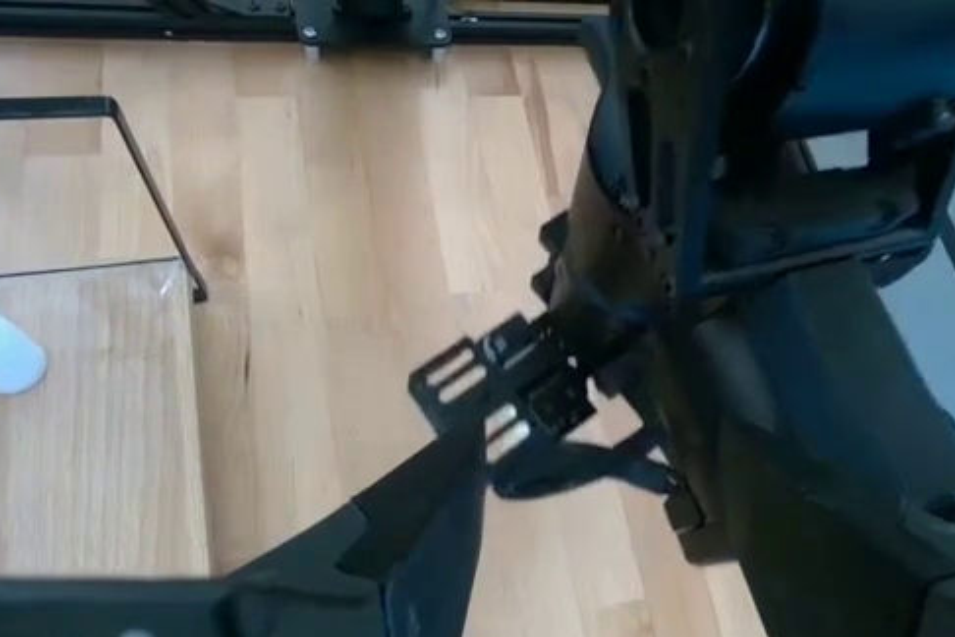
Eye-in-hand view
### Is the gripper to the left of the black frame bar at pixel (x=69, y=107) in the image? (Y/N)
N

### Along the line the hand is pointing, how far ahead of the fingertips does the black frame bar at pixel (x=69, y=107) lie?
7.7 inches

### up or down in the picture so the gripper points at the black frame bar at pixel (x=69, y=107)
Up

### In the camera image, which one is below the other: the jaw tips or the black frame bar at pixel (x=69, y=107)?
The jaw tips

